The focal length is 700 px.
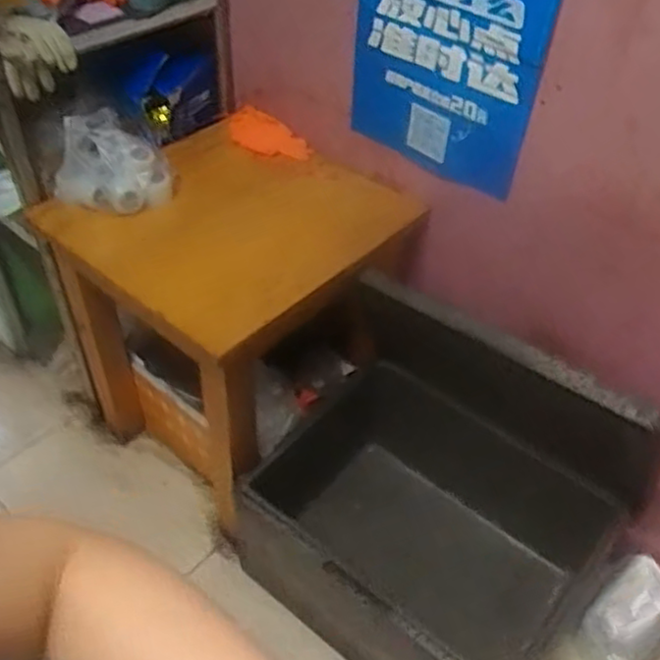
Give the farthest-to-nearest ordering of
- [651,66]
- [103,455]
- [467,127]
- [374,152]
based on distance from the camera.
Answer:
1. [103,455]
2. [374,152]
3. [467,127]
4. [651,66]

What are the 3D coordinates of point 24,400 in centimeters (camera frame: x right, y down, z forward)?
(-86.6, 19.9, 197.9)

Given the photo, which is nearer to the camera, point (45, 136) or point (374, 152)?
point (45, 136)

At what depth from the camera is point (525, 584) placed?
165.1 cm

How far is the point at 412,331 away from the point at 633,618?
0.776 m

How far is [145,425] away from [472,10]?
1.229 m

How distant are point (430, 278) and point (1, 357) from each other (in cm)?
132.3

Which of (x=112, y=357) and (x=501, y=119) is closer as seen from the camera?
(x=501, y=119)

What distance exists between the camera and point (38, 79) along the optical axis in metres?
1.289

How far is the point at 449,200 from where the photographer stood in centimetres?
144.7

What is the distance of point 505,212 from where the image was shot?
4.576 feet

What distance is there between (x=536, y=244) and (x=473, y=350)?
307 millimetres

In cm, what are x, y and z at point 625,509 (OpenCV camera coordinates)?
(64.7, 39.3, 153.3)

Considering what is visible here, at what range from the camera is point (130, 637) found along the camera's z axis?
352 millimetres

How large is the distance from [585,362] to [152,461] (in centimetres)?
111.8

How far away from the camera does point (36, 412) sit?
196.6 centimetres

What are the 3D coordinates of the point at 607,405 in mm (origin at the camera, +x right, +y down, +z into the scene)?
(457, 124, 1152)

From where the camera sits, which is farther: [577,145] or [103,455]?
[103,455]

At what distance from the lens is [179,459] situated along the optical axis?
1776mm

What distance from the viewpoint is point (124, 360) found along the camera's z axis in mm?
1776

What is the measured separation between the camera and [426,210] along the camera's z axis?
1.474 meters

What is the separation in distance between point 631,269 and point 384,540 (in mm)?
929

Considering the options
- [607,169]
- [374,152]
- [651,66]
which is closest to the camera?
[651,66]
